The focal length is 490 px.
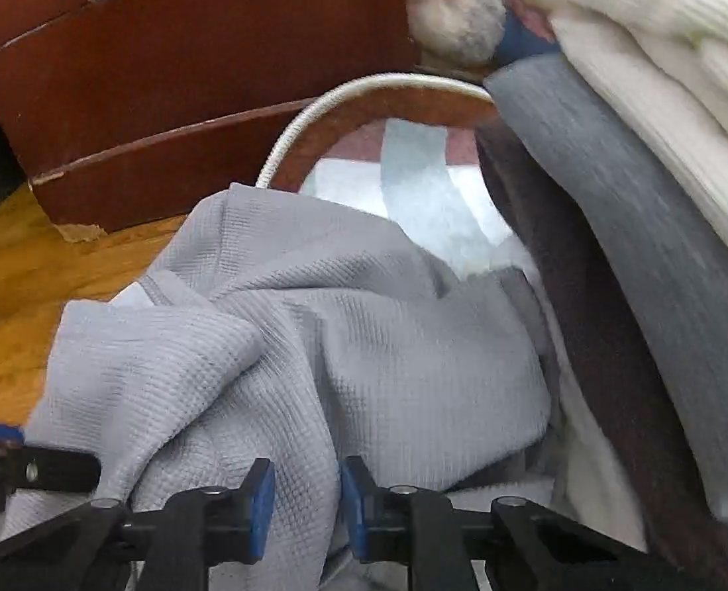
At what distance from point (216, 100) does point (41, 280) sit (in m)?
0.245

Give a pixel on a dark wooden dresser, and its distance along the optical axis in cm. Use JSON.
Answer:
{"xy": [181, 32], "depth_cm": 35.8}

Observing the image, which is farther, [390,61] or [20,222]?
[20,222]

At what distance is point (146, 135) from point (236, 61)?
0.371ft

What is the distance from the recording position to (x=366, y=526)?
8.8 cm

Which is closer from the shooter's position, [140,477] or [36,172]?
[140,477]

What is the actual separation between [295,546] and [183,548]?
0.082 meters

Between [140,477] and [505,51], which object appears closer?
[140,477]

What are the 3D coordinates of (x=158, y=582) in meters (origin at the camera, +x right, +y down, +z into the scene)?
(-0.028, 0.039, 0.055)

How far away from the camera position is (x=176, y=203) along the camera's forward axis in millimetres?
466

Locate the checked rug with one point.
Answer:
[413,178]

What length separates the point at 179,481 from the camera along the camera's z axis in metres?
0.139

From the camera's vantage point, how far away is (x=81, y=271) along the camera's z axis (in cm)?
41.6

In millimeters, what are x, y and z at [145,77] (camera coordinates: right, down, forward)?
(-186, -202, 380)

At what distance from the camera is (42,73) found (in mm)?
346

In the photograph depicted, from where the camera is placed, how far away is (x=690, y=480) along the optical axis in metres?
0.140

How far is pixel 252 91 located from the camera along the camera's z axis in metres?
0.413

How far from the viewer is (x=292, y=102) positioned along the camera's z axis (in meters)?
0.430

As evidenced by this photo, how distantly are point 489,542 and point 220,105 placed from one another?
1.411 ft
